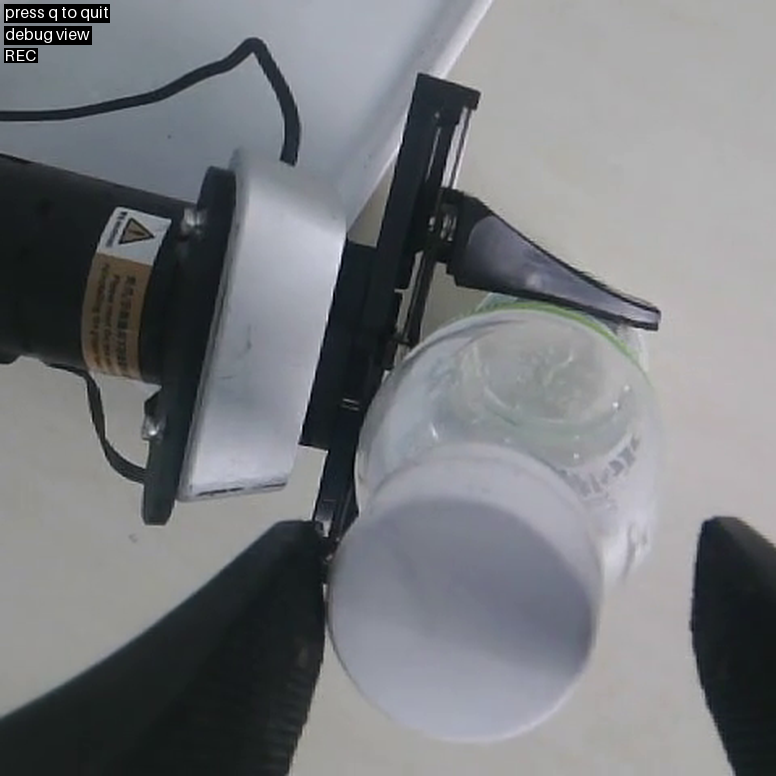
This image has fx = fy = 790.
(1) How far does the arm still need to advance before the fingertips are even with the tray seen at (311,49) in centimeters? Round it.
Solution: Approximately 27 cm.
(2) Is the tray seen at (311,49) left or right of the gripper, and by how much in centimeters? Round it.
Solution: Left 8 cm.
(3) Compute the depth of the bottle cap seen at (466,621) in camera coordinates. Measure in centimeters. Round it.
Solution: Approximately 11 cm.
